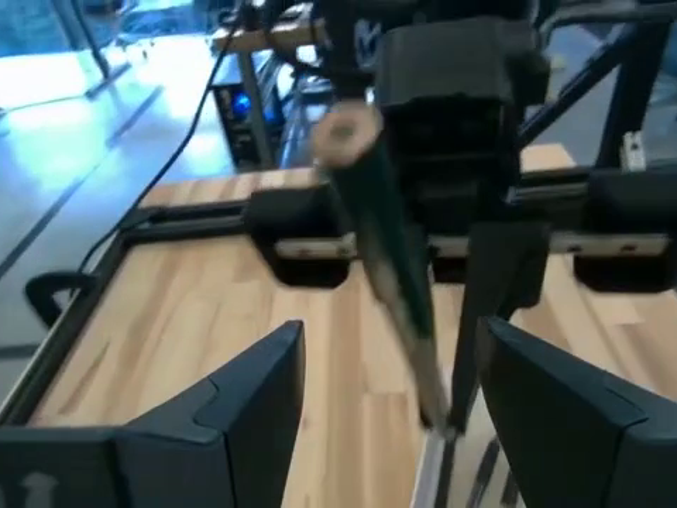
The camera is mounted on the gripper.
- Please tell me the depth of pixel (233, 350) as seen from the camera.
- Approximately 20.9 in.
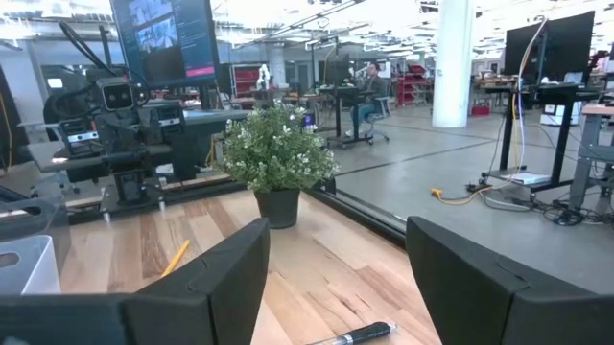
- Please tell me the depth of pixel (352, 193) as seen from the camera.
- Approximately 124.1 in.
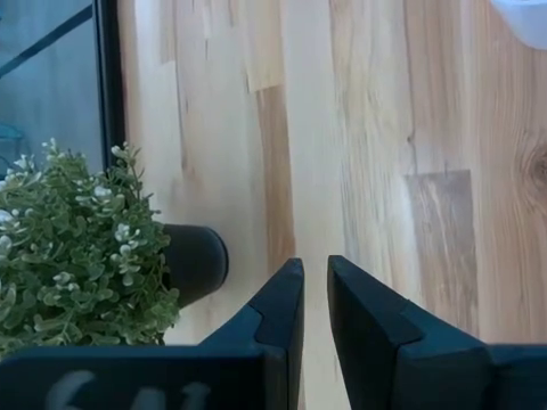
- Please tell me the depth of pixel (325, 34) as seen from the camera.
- Approximately 11.0 in.
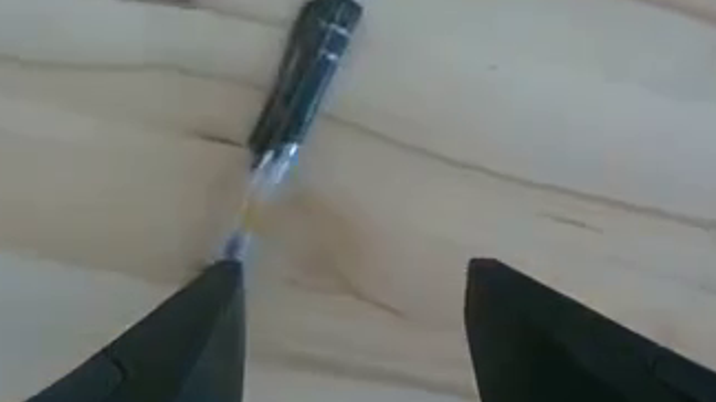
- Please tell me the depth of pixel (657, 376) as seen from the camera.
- Approximately 2.8 in.
